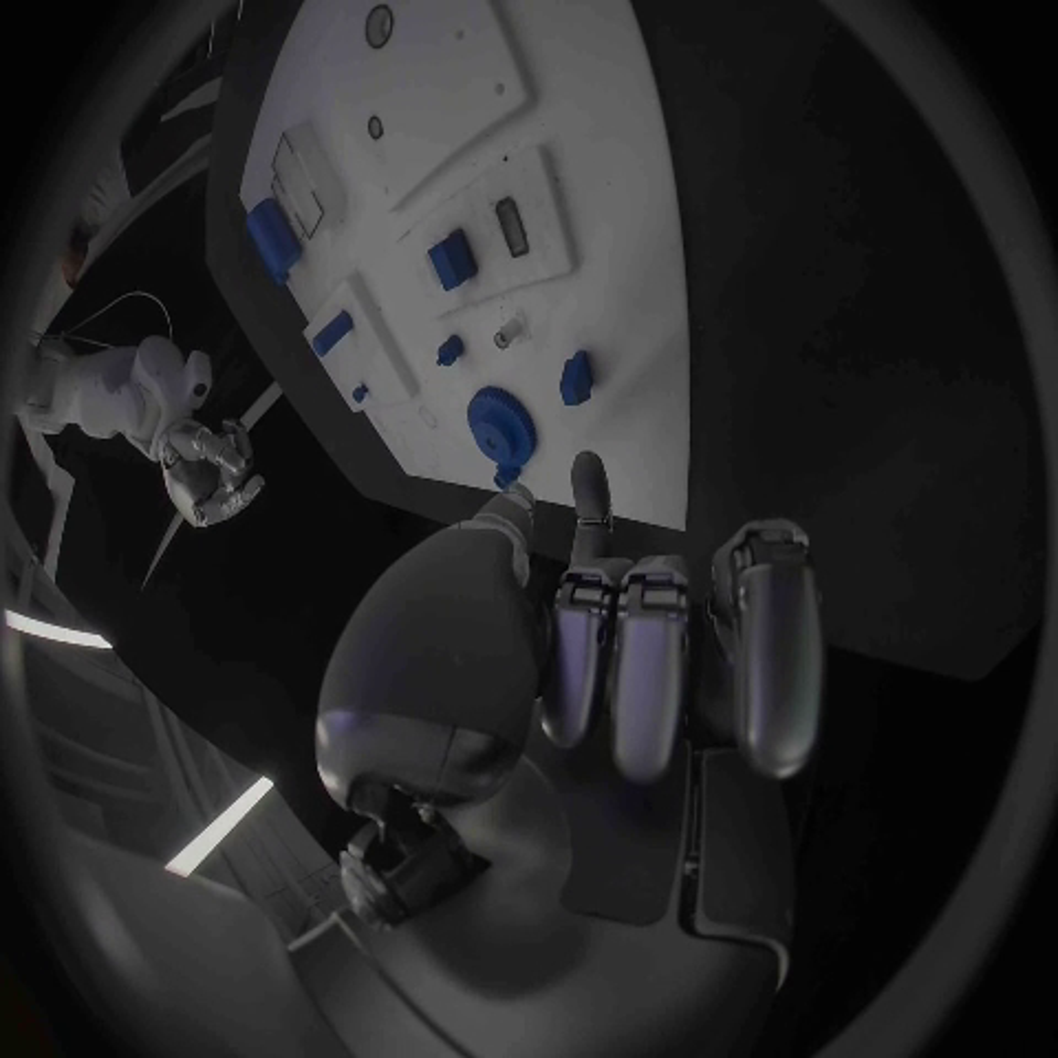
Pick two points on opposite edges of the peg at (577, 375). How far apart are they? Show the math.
True size: about 2.6 cm
Edges: (577, 351), (577, 404)
Size in the image = 404 - 351 = 53 px
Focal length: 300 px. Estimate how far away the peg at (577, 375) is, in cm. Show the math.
Depth = focal length * true size / size in the image = 300 * 2.6 / 53 = 14.7 cm
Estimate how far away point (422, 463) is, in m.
0.366
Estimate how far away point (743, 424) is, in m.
0.140
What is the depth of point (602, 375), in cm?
16.4
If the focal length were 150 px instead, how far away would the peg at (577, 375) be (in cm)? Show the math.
Depth = focal length * true size / size in the image = 150 * 2.6 / 53 = 7.4 cm
